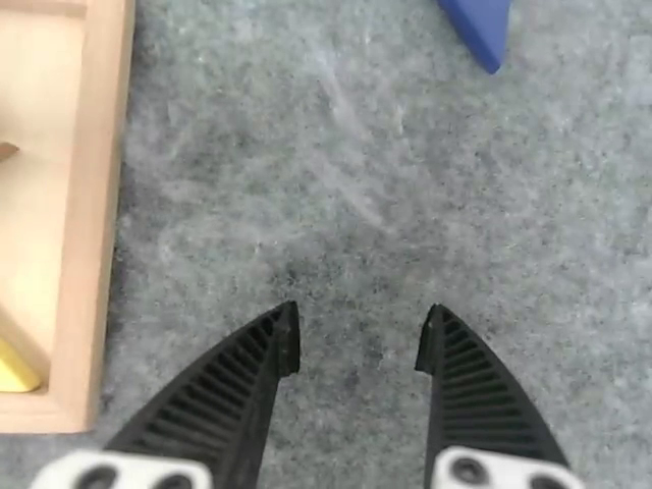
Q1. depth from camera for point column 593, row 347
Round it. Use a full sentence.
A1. The range from the camera to point column 593, row 347 is 0.15 m.

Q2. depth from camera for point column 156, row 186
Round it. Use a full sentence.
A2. The range from the camera to point column 156, row 186 is 0.13 m.

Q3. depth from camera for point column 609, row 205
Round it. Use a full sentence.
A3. The range from the camera to point column 609, row 205 is 0.15 m.

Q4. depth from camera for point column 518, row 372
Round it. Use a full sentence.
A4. The range from the camera to point column 518, row 372 is 0.15 m.

